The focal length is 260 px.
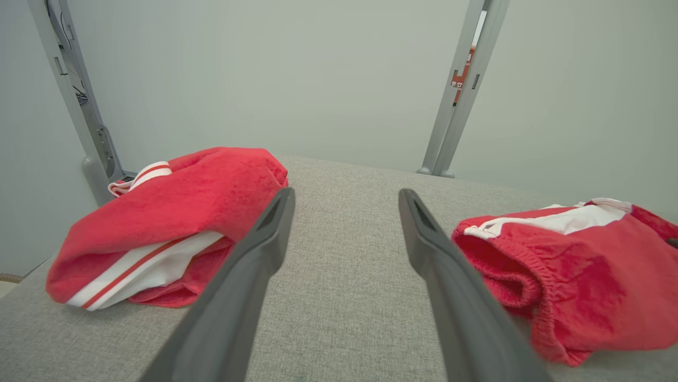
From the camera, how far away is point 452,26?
0.554m

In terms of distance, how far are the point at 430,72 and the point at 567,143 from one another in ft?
1.347

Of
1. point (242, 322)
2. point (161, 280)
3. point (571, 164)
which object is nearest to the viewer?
point (242, 322)

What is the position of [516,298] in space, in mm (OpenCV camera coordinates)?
(131, 85, 186)

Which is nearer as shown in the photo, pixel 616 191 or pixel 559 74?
pixel 559 74

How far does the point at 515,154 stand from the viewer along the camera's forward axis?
2.249 feet

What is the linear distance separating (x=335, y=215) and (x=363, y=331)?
132mm

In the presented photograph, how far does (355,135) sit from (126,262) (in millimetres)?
593

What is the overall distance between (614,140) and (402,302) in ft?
2.655

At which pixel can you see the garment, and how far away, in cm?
(582, 276), 17.5 cm

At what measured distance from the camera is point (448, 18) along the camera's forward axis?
0.548 metres

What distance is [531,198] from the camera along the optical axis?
38.9 centimetres

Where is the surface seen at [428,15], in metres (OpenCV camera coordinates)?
(0.195, -0.360, 0.548)

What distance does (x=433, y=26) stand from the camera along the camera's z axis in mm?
558

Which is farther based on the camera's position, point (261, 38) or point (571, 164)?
point (571, 164)

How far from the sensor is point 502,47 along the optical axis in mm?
564

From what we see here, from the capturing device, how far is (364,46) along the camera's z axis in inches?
23.33

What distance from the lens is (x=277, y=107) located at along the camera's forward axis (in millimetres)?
688
